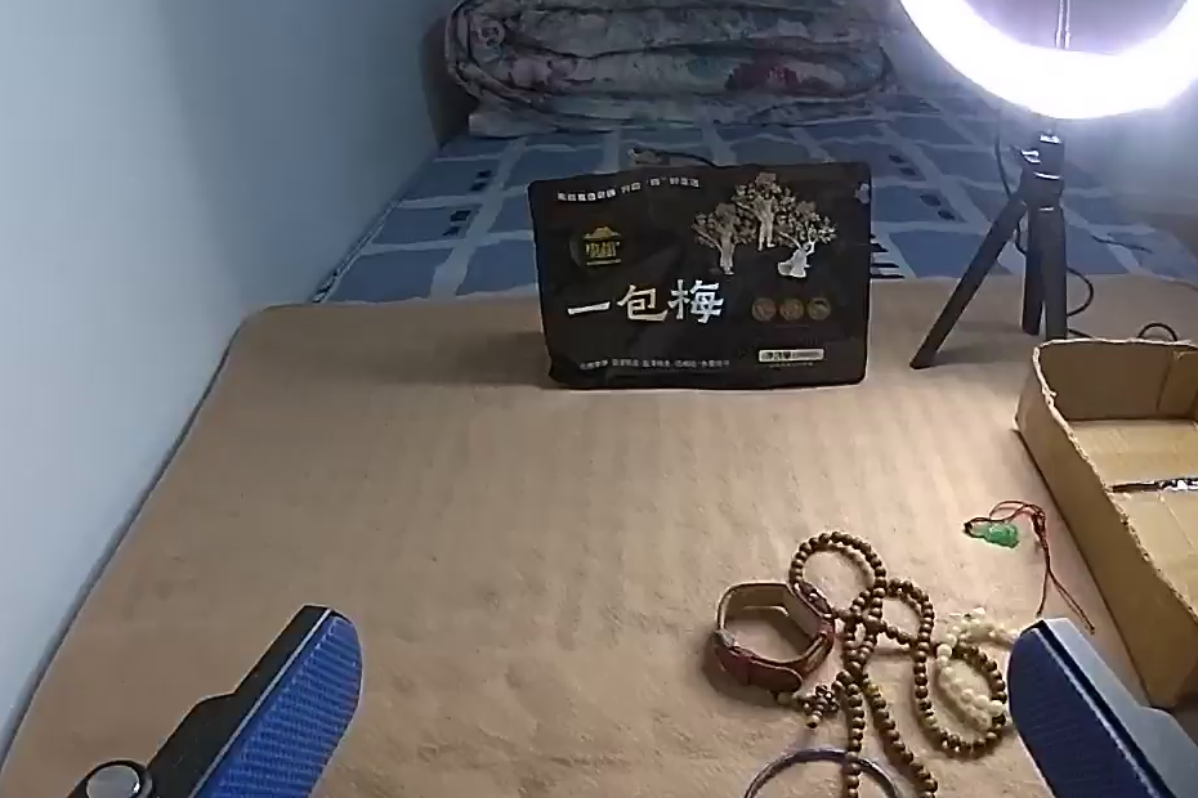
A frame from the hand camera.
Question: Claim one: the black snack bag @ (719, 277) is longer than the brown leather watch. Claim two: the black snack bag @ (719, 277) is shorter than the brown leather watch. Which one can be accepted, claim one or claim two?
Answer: claim one

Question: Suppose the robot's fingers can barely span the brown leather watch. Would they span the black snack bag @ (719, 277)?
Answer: no

